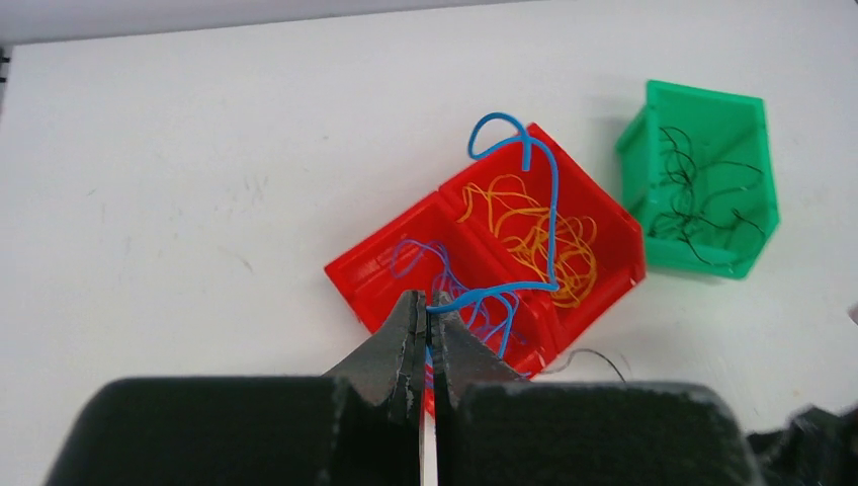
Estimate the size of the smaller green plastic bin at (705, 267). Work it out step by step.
True span: about 19.2 cm
Edge pixels: (684, 271), (712, 90)
Apparent span = sqrt((712 - 684)^2 + (271 - 90)^2) = 183 px
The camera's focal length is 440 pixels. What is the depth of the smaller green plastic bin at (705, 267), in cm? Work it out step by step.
Depth = focal length * true span / apparent span = 440 * 19.2 / 183 = 46.2 cm
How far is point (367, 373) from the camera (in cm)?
7.9
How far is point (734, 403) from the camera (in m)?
0.41
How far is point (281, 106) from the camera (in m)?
0.51
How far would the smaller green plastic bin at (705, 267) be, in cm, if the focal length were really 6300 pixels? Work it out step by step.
Depth = focal length * true span / apparent span = 6300 * 19.2 / 183 = 661.0 cm
